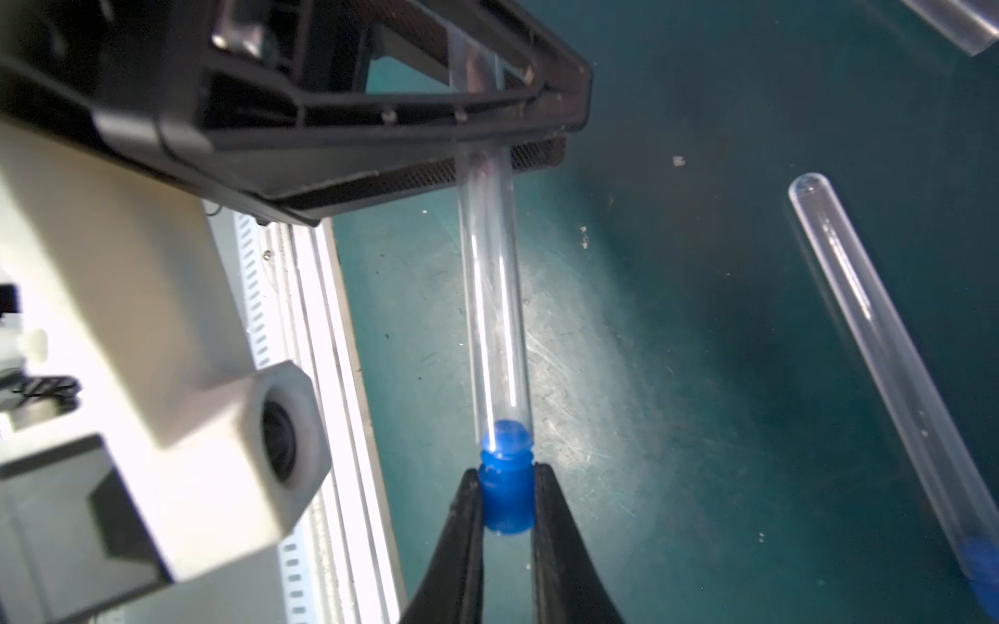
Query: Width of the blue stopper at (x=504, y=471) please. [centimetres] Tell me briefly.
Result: Maybe 1.3 centimeters.
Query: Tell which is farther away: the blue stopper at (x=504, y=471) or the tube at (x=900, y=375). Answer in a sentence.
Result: It would be the tube.
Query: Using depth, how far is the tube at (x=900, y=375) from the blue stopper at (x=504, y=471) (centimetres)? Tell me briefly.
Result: Somewhere around 17.1 centimeters.
